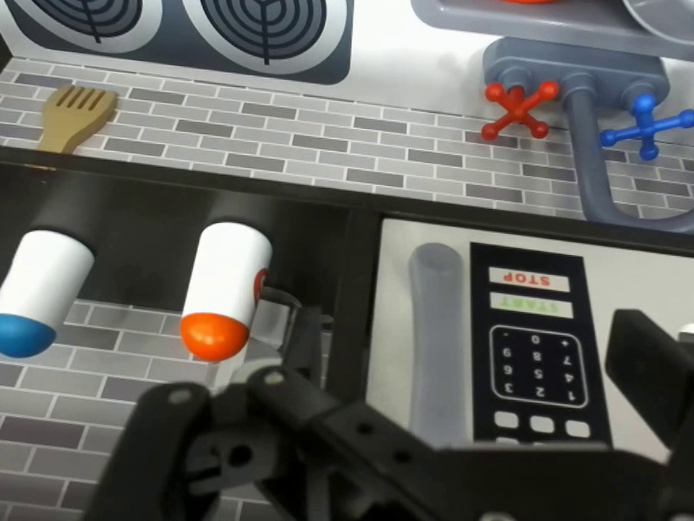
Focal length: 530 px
> depth of the grey handle at x=437, y=340
172 mm.
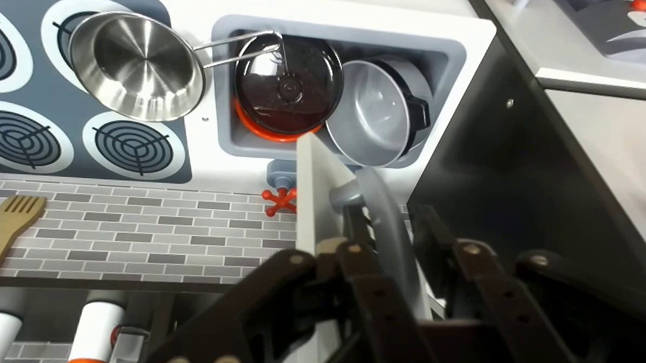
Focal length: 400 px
> depth of the steel pan at x=137, y=67
395 mm.
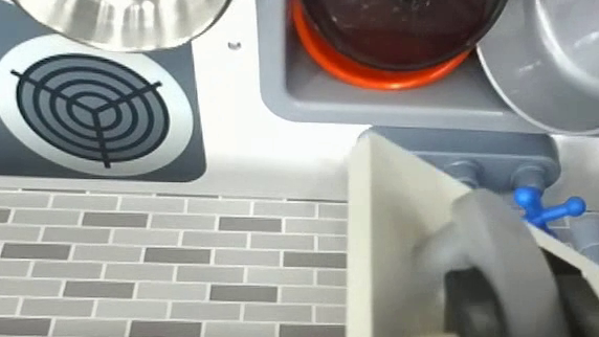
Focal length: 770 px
> depth of the point at x=193, y=186
534 mm.
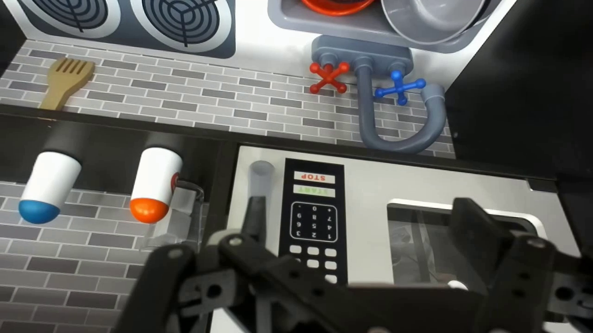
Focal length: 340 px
> depth of the blue-capped bottle at x=50, y=185
276 mm.
